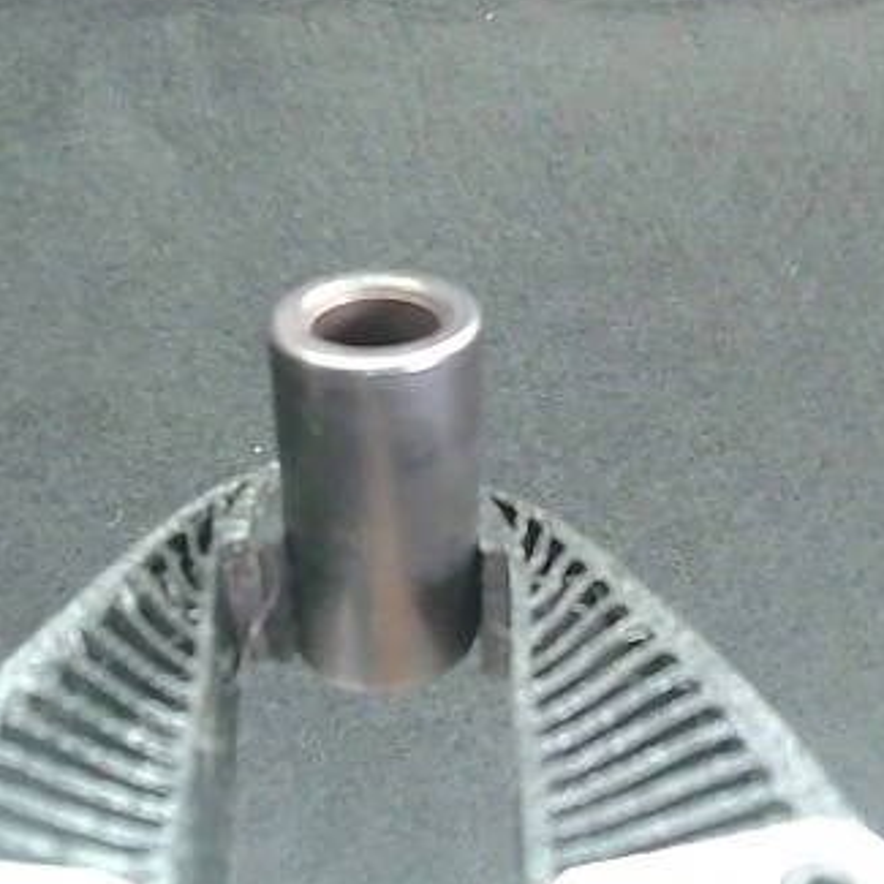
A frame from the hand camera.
Jaw opening for the grey sleeve @ <374, 463>? Roughly is fine. Answer: The width of the grey sleeve @ <374, 463> is 2 cm.
If you measured the grey sleeve @ <374, 463> with a tape, what would you get along its longest side? Roughly is fine. Answer: A ruler laid along the grey sleeve @ <374, 463> would read about 4 cm.
What depth would a depth sensor at the camera report for the grey sleeve @ <374, 463>? Roughly is fine. Answer: By my estimate, the grey sleeve @ <374, 463> is 11 cm from the camera.
